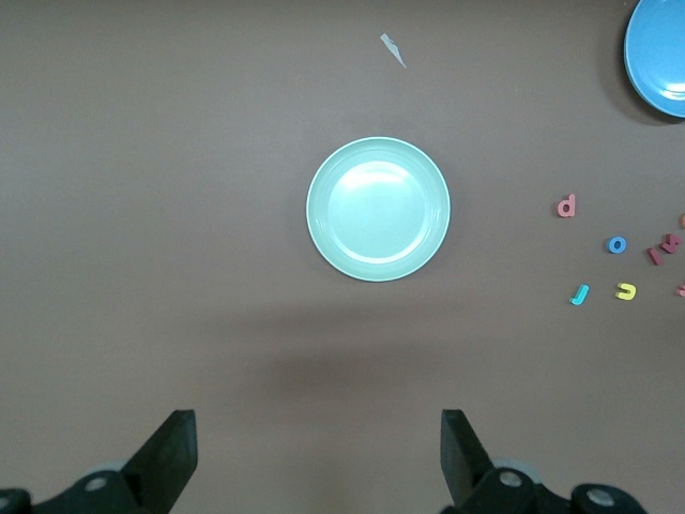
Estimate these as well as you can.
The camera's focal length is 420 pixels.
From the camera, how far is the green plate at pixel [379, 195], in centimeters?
58.8
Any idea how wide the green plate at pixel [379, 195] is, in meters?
0.197
